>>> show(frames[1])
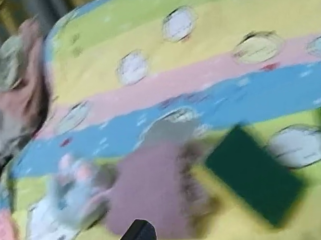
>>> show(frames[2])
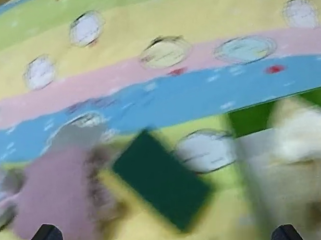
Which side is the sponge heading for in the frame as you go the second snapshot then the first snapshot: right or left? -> Right
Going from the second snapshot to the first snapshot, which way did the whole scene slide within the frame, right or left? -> Right
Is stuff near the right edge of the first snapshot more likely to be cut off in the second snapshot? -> No
